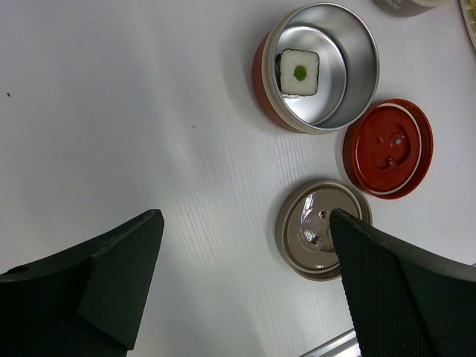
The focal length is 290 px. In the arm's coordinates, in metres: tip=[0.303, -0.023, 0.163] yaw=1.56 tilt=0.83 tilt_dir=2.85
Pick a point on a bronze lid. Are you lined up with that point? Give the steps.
Bronze lid: at (320, 229)
Going straight down, the gripper lands at: (203, 186)
Offset right in the picture ≈ 0.133 m
Offset up in the picture ≈ -0.054 m
Picture right, in the arm's axes = (cos(yaw), sin(yaw)) = (cos(1.56), sin(1.56)) = (0.011, 1.000)
Picture up, in the arm's axes = (-sin(yaw), cos(yaw)) = (-1.000, 0.011)
Move = offset right × picture right + offset up × picture up = 0.133 × (0.011, 1.000) + (-0.054) × (-1.000, 0.011) = (0.055, 0.132) m
Goal = tip + move = (0.303, -0.023) + (0.055, 0.132) = (0.358, 0.109) m
Length of the move = √(0.055² + 0.132²) = 0.143 m
Lined up (within 0.02 m)? 0.143 ≥ 0.02, so no
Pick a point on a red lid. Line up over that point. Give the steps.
Red lid: at (388, 149)
Going straight down, the gripper lands at: (203, 186)
Offset right in the picture ≈ 0.224 m
Offset up in the picture ≈ 0.037 m
Picture right, in the arm's axes = (cos(yaw), sin(yaw)) = (cos(1.56), sin(1.56)) = (0.011, 1.000)
Picture up, in the arm's axes = (-sin(yaw), cos(yaw)) = (-1.000, 0.011)
Move = offset right × picture right + offset up × picture up = 0.224 × (0.011, 1.000) + 0.037 × (-1.000, 0.011) = (-0.035, 0.224) m
Goal = tip + move = (0.303, -0.023) + (-0.035, 0.224) = (0.268, 0.201) m
Length of the move = √((-0.035)² + 0.224²) = 0.227 m
Lined up before the move (within 0.02 m)? 0.227 ≥ 0.02, so no
